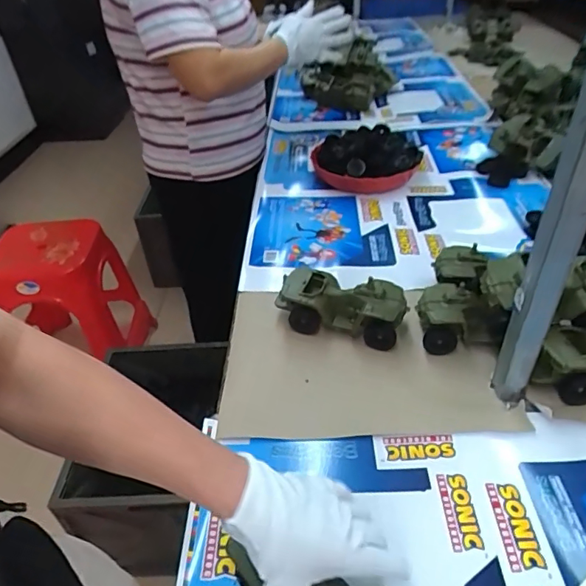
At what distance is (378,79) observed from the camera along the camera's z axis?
1.46 meters

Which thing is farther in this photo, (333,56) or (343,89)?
(343,89)

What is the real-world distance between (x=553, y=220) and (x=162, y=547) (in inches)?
35.73

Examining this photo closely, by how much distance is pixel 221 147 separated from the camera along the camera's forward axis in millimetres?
1051

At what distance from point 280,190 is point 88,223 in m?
0.69

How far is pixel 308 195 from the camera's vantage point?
3.470 feet

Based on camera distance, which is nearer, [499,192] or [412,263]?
[412,263]

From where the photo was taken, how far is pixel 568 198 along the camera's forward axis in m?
0.43

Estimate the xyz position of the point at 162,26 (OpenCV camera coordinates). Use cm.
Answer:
(-22.1, -45.1, 82.0)

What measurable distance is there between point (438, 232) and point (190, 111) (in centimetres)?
53.9

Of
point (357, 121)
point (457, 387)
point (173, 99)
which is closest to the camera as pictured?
point (457, 387)

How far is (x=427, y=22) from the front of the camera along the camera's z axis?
2496 mm

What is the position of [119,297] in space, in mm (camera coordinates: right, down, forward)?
(-601, 14, 1672)

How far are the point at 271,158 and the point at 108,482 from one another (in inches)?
30.89

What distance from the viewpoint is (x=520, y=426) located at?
0.57m

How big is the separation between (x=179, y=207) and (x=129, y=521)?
0.64 metres

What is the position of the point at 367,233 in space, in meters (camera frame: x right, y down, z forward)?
(0.140, -0.112, 0.911)

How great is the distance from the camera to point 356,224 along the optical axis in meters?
0.94

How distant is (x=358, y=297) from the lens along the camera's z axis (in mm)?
671

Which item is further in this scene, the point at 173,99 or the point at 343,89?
the point at 343,89

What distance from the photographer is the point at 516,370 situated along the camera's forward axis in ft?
1.91

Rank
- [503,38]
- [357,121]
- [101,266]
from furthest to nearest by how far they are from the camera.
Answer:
[503,38]
[101,266]
[357,121]

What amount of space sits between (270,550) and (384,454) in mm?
242
